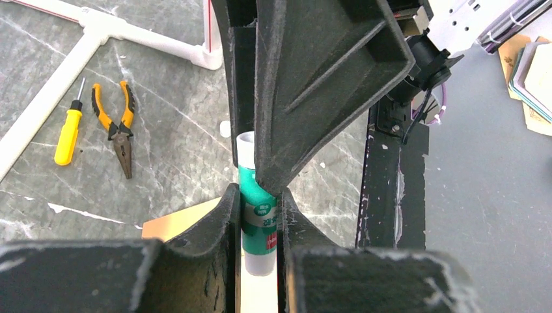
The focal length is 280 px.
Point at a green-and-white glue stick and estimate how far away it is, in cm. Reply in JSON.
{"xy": [258, 200], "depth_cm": 11.8}
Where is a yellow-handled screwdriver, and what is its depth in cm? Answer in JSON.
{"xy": [69, 130], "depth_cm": 39.5}
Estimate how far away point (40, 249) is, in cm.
3.4
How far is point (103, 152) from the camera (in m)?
0.406
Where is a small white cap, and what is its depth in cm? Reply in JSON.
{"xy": [246, 137], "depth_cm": 12.7}
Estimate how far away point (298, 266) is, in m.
0.033
